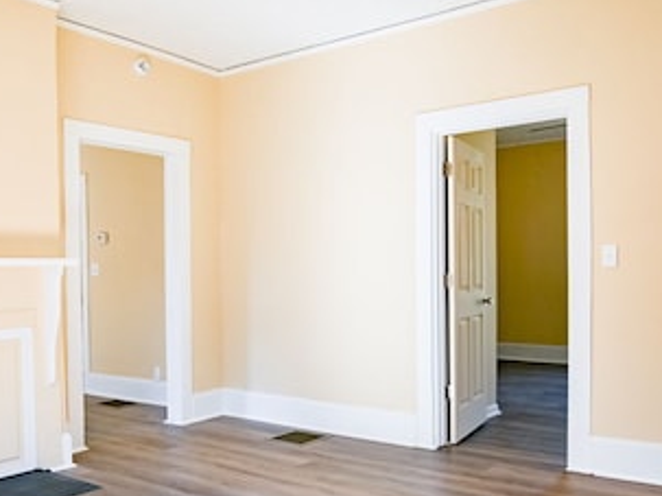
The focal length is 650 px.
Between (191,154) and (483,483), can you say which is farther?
(191,154)

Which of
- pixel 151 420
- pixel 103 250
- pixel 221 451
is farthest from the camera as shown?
pixel 103 250

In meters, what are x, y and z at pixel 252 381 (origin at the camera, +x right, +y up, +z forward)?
(-0.65, -1.11, 5.28)

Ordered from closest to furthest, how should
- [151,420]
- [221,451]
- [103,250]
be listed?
[221,451]
[151,420]
[103,250]

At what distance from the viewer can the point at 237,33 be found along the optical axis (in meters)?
4.62

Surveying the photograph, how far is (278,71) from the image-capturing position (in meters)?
5.18

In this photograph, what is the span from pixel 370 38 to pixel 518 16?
1066 mm

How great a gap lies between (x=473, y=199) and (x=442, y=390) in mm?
1455

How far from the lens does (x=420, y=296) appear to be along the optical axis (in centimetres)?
442

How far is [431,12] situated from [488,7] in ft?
1.18

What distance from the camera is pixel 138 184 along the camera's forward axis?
6.05 meters

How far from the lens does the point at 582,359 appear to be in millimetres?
3745

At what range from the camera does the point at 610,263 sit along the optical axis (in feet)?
12.2

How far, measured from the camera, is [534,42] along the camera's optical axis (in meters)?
4.01

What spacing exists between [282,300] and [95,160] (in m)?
2.64

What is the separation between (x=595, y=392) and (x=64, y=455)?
321 cm

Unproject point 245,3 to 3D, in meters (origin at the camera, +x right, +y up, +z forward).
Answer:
(-0.53, 1.51, 4.10)

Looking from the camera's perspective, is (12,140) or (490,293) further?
(490,293)

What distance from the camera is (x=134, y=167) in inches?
241

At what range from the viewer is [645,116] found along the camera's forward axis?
3.64 metres

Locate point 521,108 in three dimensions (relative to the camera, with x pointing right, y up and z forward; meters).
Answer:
(1.16, 0.85, 4.05)

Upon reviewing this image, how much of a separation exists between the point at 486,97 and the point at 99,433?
3.65 meters

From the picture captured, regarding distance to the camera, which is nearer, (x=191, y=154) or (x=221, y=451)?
(x=221, y=451)
